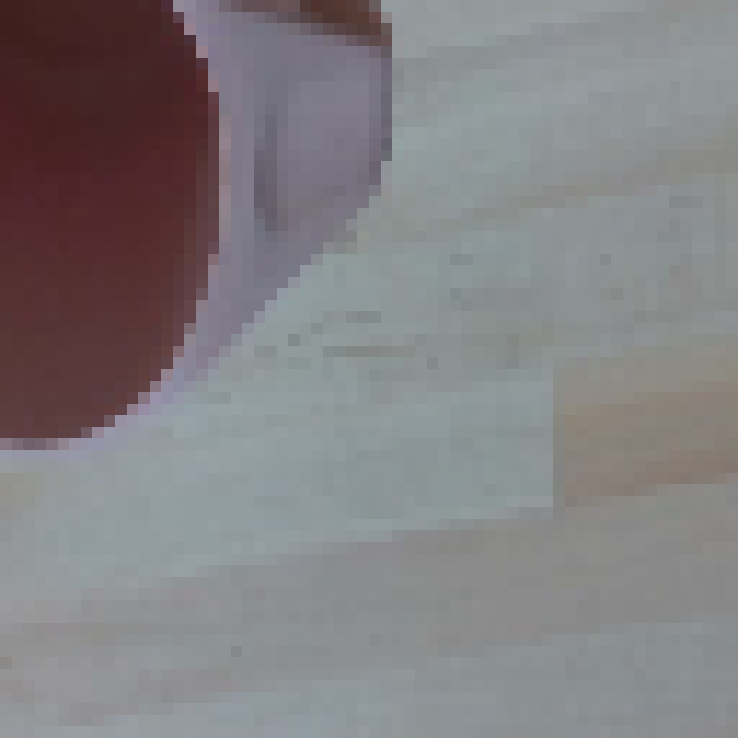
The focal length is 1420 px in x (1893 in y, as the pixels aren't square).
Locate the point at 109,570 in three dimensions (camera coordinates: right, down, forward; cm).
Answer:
(-7.5, 4.4, 40.8)

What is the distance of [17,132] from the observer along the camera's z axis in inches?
12.94

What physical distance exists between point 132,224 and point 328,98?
0.069 m

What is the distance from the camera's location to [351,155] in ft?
0.876

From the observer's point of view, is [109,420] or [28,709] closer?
[109,420]

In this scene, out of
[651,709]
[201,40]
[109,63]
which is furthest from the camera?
[651,709]

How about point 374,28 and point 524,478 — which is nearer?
point 374,28

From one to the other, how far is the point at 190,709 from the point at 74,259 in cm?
16.1

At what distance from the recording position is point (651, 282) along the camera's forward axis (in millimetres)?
382

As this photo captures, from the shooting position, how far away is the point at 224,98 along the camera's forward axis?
0.788ft

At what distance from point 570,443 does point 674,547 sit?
4.2cm

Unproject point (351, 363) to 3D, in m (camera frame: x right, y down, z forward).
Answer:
(-0.005, -0.001, 0.385)

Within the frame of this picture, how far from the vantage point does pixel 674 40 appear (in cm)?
35.4

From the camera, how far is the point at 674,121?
36.3cm

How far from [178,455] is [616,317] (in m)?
0.122

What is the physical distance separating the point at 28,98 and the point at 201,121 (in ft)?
0.167

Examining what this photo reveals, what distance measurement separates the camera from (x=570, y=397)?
395mm

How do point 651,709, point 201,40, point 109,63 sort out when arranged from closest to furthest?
point 201,40 < point 109,63 < point 651,709

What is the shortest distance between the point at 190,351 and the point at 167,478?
14.6 cm

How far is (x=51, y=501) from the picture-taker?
0.396 m

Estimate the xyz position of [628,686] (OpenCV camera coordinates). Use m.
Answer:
(0.077, 0.071, 0.440)

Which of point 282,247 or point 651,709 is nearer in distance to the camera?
point 282,247

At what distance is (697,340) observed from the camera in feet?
1.281
